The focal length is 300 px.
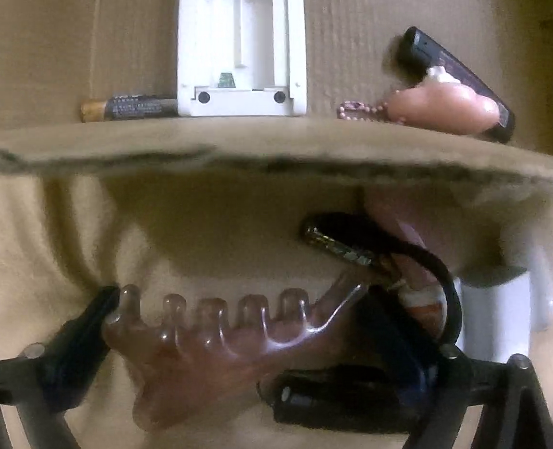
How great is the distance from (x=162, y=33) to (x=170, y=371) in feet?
0.426

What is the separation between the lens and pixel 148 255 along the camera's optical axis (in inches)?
3.89

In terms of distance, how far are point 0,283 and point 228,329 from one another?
0.102 meters

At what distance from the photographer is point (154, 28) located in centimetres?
9.4

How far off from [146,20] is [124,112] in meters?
0.043

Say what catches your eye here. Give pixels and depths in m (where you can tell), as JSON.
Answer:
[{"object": "pink toy", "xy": [438, 107]}, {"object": "black cylinder", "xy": [322, 401]}, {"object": "black stick", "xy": [458, 68], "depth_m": 0.104}, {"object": "battery", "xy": [129, 107], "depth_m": 0.095}, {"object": "cardboard box", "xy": [148, 153]}, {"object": "white charger", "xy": [501, 310]}]

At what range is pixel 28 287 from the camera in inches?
3.49

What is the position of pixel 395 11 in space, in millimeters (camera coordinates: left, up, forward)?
(-58, 94, 103)

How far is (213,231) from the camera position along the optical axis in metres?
0.101

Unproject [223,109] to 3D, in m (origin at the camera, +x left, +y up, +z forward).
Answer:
(0.018, 0.040, 0.098)

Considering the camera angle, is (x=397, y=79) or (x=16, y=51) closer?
(x=16, y=51)

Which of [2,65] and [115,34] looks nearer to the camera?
[2,65]

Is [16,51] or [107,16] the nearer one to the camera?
[16,51]

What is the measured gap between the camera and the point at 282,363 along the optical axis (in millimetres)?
95

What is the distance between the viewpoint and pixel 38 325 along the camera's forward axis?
0.089 meters

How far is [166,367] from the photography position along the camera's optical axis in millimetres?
91

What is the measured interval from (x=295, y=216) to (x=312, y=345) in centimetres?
4.6

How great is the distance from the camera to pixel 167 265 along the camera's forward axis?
0.327 feet
